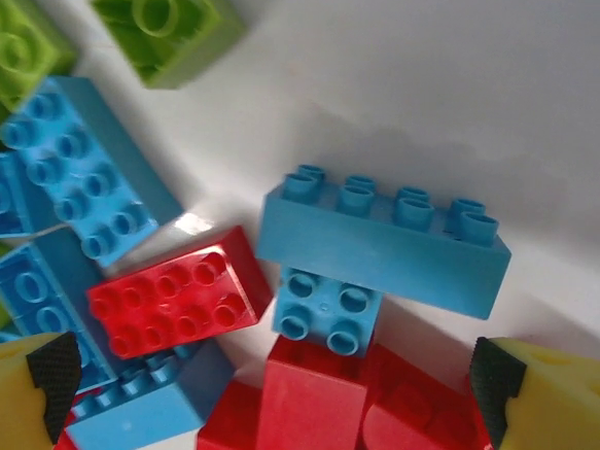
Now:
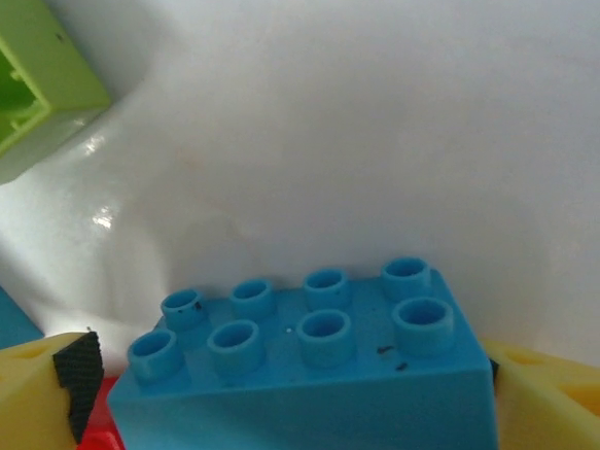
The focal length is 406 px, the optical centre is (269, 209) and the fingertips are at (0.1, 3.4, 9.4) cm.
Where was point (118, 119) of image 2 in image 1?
[246, 45]
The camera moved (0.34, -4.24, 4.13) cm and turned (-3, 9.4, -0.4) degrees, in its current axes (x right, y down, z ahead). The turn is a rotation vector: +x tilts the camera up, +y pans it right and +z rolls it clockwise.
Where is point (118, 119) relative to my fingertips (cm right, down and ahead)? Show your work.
Same point in image 1: (246, 45)
Lens distortion: small
Without the rotation = (246, 45) rotated by (3, -9.4, 0.4) degrees = (178, 15)
Disparity in y = 15 - 119 = -104 px
Pixels from centre = 15 - 209 = -194 px
Depth = (focal length * move down - pixels from centre * move ahead) / disparity = (406 * (-4.24) - (-194) * 4.13) / (-104) = (-1721.44 - (-801.22)) / (-104) = -920.22 / (-104) = 8.8 cm
Right of the camera = (x - centre x) * depth / focal length = (118 - 269) * 8.8 / 406 = -3.3 cm
Down from the camera = (y - centre y) * depth / focal length = (119 - 209) * 8.8 / 406 = -2.0 cm
From the fingertips = (right, down, depth) - fingertips = (-3.3, -2.0, 8.8) - (0.1, 3.4, 9.4) = (-3.4, -5.4, -0.6) cm
Is that point where the fingertips would close? no
